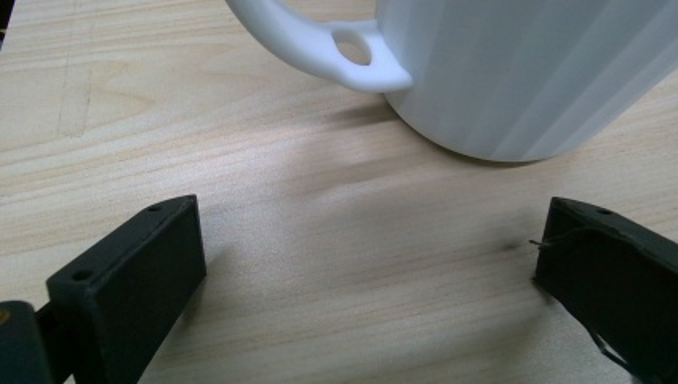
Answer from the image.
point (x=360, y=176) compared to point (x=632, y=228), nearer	point (x=632, y=228)
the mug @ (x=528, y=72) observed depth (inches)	2.9
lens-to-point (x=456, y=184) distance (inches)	4.3
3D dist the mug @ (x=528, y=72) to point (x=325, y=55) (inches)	1.8
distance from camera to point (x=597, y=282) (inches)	2.8
